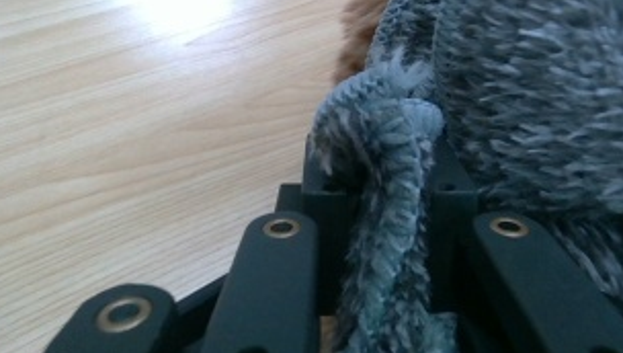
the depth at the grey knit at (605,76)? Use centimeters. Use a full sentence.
The scene depth at the grey knit at (605,76) is 9.2 cm.

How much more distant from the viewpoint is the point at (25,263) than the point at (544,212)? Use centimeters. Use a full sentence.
The point at (25,263) is more remote from the camera than the point at (544,212) by 7.9 cm.

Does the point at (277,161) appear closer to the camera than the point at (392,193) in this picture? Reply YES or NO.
NO

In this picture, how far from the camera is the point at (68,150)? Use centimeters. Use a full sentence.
The range from the camera to the point at (68,150) is 20.5 cm.

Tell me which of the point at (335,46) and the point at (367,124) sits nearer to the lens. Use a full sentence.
Weighing the point at (335,46) against the point at (367,124) for camera distance, the nearer is the point at (367,124).

